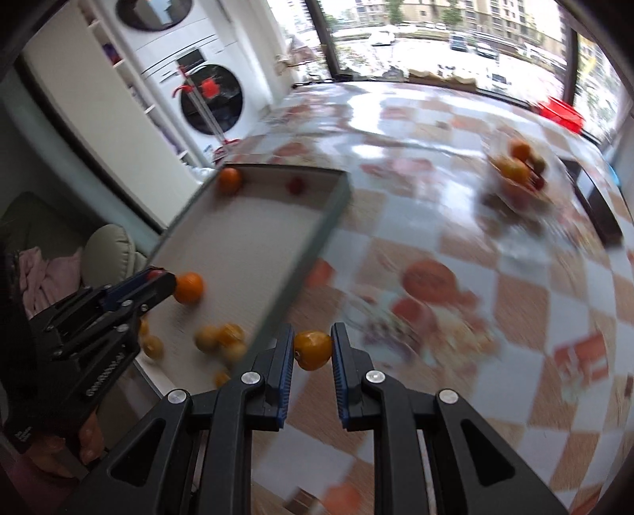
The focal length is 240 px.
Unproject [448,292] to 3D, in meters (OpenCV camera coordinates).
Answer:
(0.118, 0.018, 0.185)

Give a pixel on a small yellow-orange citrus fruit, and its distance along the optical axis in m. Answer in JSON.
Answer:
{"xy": [313, 350], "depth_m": 0.106}

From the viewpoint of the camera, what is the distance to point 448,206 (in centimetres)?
22.6

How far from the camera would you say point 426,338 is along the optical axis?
0.570 feet

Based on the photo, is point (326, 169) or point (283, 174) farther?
point (283, 174)

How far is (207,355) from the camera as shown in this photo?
0.712ft

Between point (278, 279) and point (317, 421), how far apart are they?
13.7cm

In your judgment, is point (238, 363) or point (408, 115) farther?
point (408, 115)

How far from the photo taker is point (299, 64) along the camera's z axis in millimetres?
1143

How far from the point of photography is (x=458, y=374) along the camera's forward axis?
15.1 centimetres

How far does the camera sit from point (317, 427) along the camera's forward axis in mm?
163

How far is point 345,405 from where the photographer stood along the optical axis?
0.068 metres

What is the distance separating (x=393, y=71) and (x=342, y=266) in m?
1.742

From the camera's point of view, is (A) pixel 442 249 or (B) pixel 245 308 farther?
(B) pixel 245 308

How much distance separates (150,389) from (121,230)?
1.991 feet

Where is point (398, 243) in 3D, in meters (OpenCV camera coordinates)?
(0.085, -0.027, 0.223)

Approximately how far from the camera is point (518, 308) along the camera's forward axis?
0.155 metres

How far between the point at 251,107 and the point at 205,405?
1.864 metres
